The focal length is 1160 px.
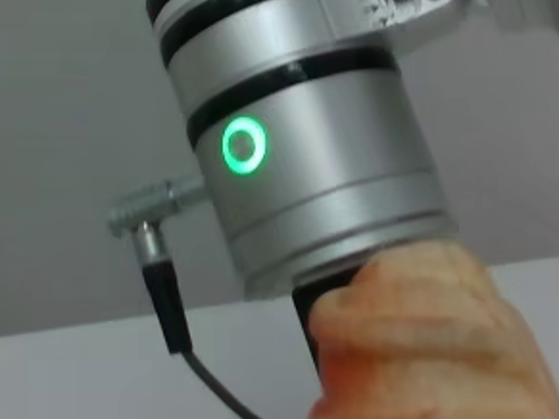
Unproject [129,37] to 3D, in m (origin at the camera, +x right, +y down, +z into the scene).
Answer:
(-0.132, -0.151, 1.012)

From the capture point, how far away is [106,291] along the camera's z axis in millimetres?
1141

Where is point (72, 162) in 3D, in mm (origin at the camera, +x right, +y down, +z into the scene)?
(-196, -44, 1092)

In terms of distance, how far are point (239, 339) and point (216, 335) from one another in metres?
0.015

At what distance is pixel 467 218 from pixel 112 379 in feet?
1.250

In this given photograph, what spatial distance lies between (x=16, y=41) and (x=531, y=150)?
48.0 centimetres

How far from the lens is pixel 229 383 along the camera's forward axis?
0.676 metres

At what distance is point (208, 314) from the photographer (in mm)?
764

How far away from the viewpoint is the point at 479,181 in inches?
36.37

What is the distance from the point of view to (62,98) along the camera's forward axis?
3.487 feet

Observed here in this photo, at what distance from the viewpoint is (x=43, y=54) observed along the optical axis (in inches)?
41.26

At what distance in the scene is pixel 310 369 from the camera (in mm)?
690

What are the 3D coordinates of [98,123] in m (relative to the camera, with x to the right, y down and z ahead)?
(-0.167, -0.079, 1.063)

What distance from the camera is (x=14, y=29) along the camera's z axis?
1046mm

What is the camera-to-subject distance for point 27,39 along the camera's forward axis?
1046 millimetres
